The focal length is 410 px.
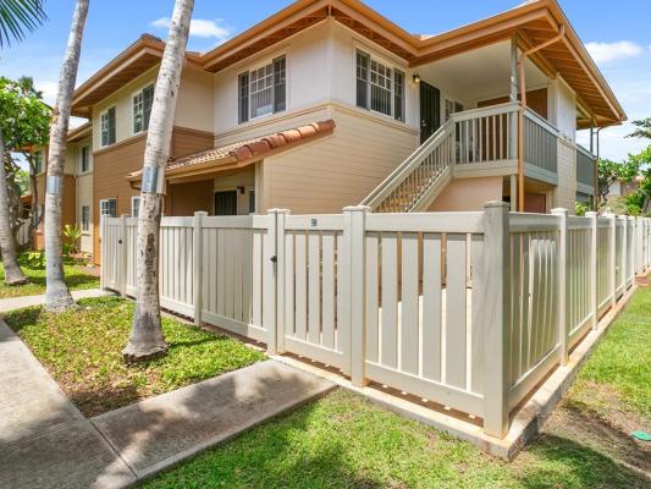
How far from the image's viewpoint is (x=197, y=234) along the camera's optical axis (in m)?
5.97

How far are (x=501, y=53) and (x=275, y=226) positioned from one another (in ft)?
27.4

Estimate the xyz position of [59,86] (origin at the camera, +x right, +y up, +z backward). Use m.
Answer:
(-4.50, 2.68, -7.27)

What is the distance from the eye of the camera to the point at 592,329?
5.44 meters

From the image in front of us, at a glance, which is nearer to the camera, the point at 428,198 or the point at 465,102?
the point at 428,198

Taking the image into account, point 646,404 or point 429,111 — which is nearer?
point 646,404

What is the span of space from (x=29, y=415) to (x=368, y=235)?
3.13 meters

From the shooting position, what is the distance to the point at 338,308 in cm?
394

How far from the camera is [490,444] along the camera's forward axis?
9.20ft

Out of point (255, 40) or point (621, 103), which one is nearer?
point (255, 40)

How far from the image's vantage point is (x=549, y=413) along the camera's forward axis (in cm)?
341

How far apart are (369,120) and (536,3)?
13.5 ft

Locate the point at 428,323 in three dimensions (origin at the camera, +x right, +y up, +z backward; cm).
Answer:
(83, -64, -327)

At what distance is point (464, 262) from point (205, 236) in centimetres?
394

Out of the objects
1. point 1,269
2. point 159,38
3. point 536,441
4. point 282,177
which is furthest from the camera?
point 1,269

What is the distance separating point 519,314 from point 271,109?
888cm

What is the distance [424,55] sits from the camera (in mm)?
10089

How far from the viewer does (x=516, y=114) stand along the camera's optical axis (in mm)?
8918

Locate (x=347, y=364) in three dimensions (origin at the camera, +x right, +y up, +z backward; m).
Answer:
(0.22, -1.14, -3.90)

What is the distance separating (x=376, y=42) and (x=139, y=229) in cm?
763

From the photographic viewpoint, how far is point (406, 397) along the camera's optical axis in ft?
11.8

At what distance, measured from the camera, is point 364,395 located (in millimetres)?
3663

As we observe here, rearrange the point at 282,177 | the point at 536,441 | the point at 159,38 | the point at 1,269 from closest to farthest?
the point at 536,441
the point at 282,177
the point at 159,38
the point at 1,269
